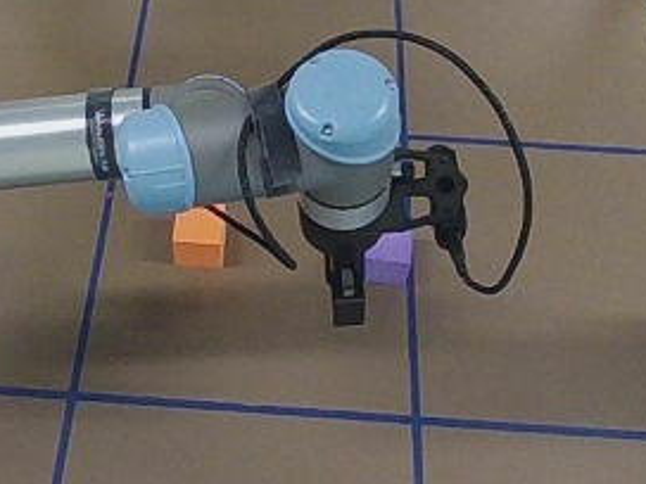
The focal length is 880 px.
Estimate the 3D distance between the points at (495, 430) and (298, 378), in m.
0.23
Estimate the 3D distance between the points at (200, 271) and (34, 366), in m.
0.23
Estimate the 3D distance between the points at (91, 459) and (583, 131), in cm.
79.5
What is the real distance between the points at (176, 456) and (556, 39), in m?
0.84
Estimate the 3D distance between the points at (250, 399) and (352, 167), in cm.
51.3
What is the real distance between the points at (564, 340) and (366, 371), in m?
0.24
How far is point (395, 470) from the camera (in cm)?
97.4
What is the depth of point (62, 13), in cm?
137.3
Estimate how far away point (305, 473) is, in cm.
97.3
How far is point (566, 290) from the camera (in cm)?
110.4
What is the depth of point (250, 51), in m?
1.33
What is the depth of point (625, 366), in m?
1.04
